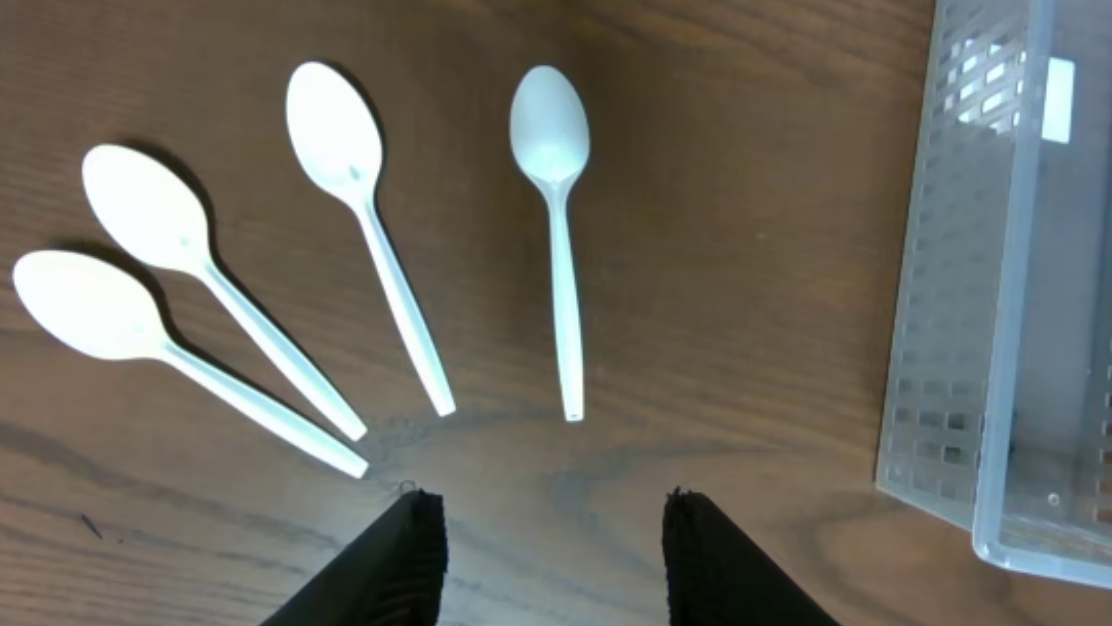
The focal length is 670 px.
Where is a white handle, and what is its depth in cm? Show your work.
Location: (261, 407)
Edges: (164, 350), (364, 471)
Size in the image = sqrt((364 - 164)^2 + (471 - 350)^2) = 234 px
Real size ≈ 10.2 cm
Depth = focal length * real size / size in the image = 670 * 10.2 / 234 = 29.2 cm
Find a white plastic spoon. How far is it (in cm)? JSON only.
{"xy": [329, 118], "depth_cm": 30.5}
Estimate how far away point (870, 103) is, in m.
0.34
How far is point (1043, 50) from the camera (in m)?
0.25
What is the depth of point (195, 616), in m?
0.28
